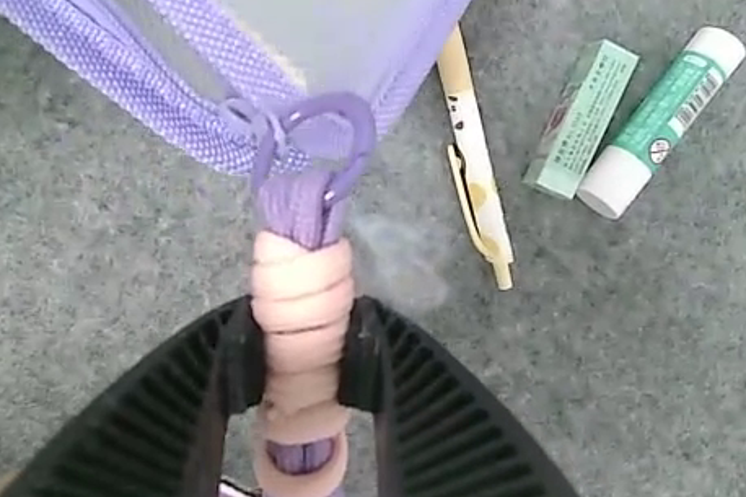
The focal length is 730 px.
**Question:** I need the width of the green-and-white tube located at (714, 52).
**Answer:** 19 mm

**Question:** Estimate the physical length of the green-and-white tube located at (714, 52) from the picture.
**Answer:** 86 mm

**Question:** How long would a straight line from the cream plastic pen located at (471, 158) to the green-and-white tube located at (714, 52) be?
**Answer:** 103 mm

